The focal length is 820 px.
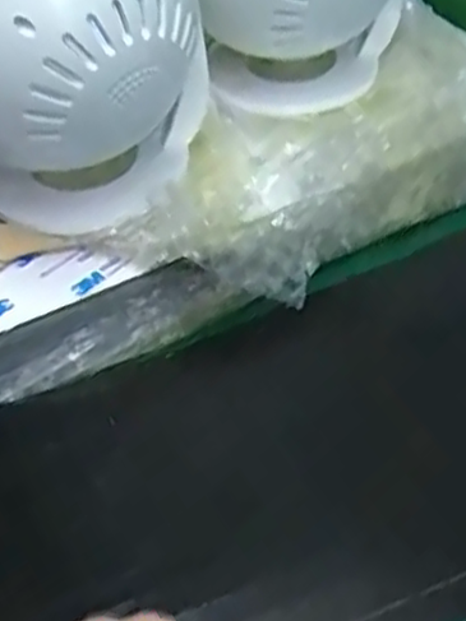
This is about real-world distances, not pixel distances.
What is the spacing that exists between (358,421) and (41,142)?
19.0 cm

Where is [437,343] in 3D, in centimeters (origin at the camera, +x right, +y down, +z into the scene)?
(9.4, 1.5, 37.6)

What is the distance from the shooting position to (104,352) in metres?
0.320

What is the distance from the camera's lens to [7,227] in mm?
324

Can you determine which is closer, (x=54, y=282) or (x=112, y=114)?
(x=112, y=114)

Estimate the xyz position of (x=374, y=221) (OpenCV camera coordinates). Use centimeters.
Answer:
(6.3, -4.0, 36.1)

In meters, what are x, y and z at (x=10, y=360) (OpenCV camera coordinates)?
(-0.081, 0.018, 0.306)

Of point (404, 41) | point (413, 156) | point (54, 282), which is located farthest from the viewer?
point (404, 41)

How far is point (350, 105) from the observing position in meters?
0.380

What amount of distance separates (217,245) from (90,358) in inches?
2.78

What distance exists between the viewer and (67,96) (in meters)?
0.262

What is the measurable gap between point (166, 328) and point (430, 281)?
13.0cm

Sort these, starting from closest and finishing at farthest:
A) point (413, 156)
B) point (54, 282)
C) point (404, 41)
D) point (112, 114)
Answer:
point (112, 114) < point (54, 282) < point (413, 156) < point (404, 41)

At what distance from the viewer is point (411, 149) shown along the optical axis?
1.162 ft

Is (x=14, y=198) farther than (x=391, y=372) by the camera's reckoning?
No

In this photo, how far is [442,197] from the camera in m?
0.377

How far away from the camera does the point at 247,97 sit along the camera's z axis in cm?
38.3

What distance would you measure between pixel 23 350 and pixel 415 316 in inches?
6.97

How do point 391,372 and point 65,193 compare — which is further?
point 391,372

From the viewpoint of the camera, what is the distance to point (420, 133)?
1.159 feet

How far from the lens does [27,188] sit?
332 mm

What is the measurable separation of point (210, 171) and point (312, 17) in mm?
76

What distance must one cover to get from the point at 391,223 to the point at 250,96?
0.091 meters
